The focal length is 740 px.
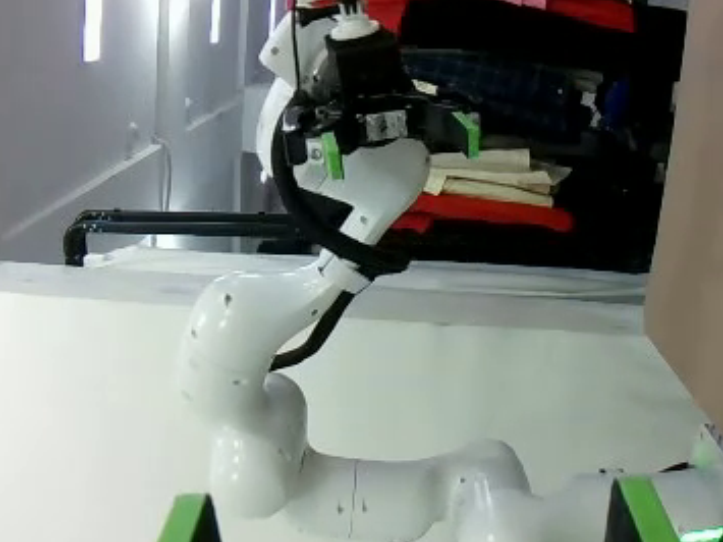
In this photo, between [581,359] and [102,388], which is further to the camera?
[102,388]

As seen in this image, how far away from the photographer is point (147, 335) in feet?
6.414

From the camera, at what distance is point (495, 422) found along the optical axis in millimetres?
1893

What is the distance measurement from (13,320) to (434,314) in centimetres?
119.9

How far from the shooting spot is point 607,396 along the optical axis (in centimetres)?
185.3

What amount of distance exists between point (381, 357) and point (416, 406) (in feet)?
0.536

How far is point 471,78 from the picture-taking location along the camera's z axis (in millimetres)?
1798

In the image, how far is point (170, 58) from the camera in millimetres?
3991

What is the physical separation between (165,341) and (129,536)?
725mm

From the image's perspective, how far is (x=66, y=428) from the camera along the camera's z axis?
6.787 ft

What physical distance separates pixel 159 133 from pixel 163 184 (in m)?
0.291

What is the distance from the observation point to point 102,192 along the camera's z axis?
3.310 metres

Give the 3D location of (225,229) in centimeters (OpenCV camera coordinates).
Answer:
(-41.5, -12.7, 222.0)

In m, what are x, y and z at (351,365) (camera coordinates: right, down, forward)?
(-0.027, 0.241, 1.877)

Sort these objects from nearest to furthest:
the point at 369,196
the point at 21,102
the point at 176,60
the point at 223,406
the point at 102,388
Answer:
1. the point at 369,196
2. the point at 223,406
3. the point at 102,388
4. the point at 21,102
5. the point at 176,60

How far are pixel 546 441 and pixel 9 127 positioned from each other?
2.064 meters

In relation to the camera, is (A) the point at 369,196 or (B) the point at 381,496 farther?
(B) the point at 381,496

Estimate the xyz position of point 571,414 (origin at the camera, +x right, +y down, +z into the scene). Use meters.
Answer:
(0.553, 0.380, 1.875)

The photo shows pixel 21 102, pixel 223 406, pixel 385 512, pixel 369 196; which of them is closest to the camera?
pixel 369 196

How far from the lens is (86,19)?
113.85 inches

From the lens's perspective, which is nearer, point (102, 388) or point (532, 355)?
point (532, 355)

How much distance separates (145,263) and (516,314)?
1.214m

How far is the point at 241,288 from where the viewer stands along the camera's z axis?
74.6 cm
